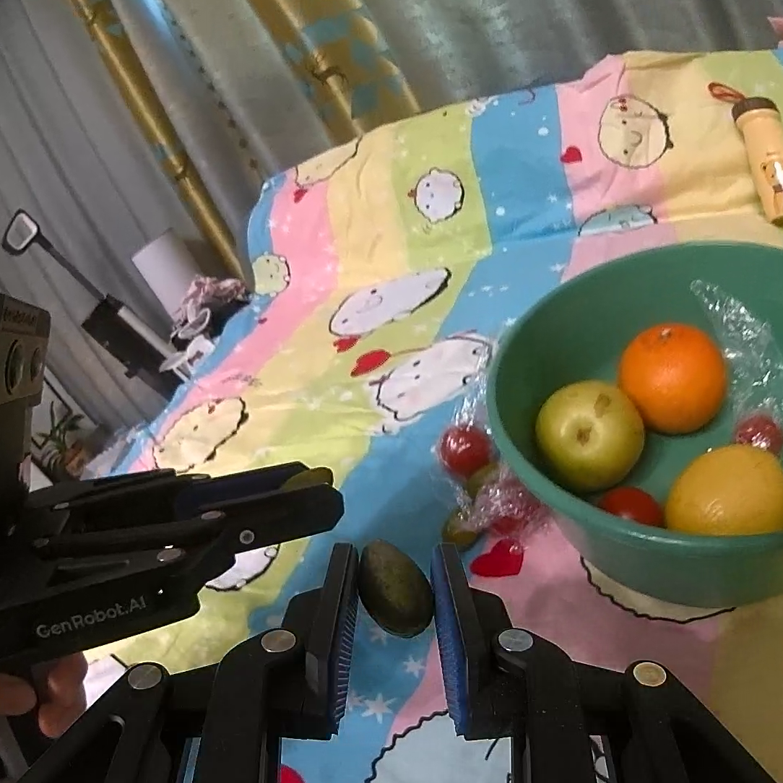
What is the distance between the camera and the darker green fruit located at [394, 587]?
Approximately 11.0 centimeters.

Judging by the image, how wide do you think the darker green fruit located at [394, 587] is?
Approximately 1.8 centimeters.

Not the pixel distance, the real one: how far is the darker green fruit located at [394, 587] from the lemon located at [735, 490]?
Approximately 12.7 centimeters.

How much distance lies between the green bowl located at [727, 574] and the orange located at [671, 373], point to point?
Approximately 11.9 centimeters.

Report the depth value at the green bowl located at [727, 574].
Approximately 10.4 centimeters.

